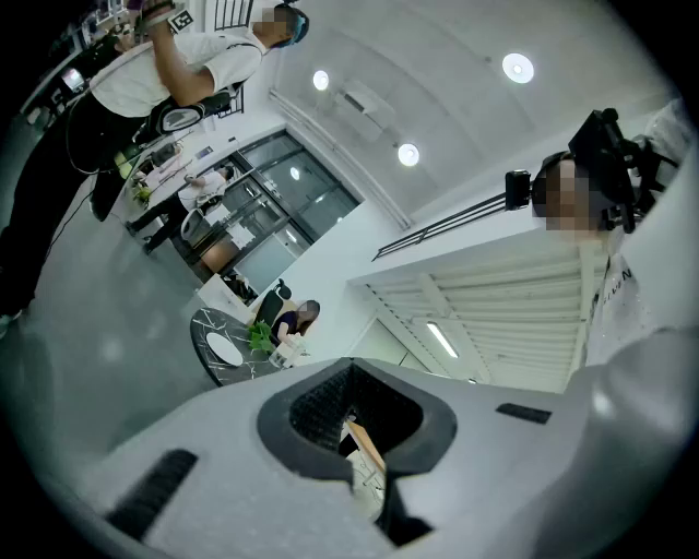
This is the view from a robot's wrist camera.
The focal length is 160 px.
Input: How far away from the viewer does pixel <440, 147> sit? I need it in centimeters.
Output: 276.3 centimeters
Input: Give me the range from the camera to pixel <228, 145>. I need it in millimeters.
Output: 2941 millimeters
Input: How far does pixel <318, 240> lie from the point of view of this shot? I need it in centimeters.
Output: 372.9 centimeters
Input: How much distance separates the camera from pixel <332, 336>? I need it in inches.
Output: 142.1 inches
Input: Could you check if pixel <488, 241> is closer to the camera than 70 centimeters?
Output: no
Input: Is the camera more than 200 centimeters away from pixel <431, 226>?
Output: yes
